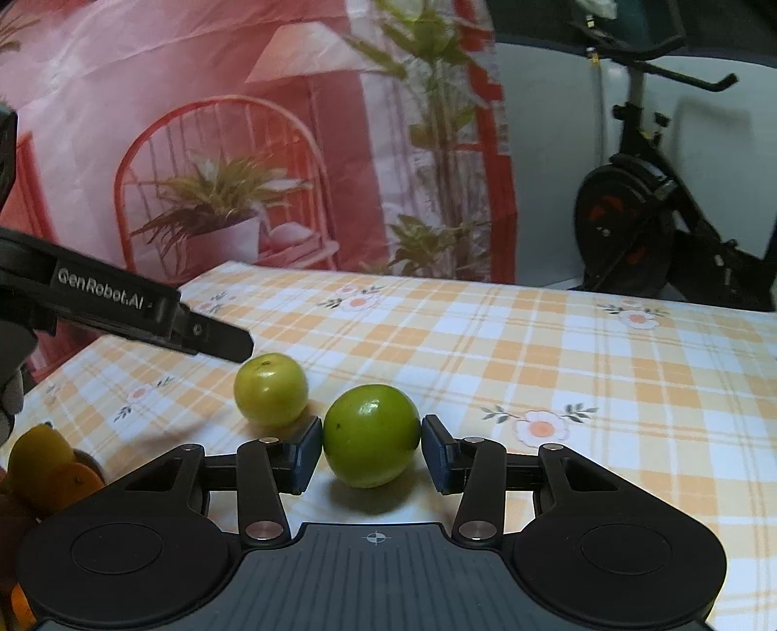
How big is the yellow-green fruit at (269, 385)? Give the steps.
Real size ~ 4.5 cm
Edge pixels: (260, 355), (282, 427)
Size in pixels = sqrt((282 - 260)**2 + (427 - 355)**2) = 75 px
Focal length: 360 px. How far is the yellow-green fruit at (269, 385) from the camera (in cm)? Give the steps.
Distance = focal length * real size / size in pixels = 360 * 4.5 / 75 = 21.6 cm
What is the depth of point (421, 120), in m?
0.673
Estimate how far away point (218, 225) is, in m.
0.604
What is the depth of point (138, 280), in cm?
10.8
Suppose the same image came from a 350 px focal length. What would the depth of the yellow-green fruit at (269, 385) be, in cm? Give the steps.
Distance = focal length * real size / size in pixels = 350 * 4.5 / 75 = 21.0 cm
